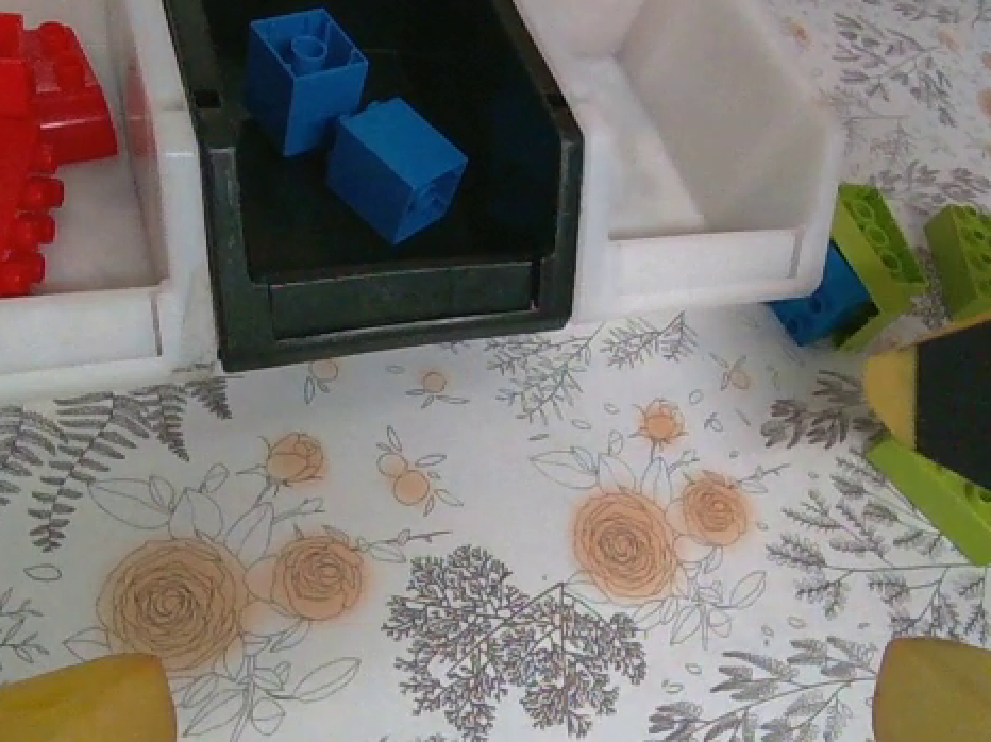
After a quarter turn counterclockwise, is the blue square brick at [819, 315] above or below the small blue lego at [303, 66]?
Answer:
above
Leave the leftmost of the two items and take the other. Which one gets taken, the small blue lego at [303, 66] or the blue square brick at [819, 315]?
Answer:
the blue square brick
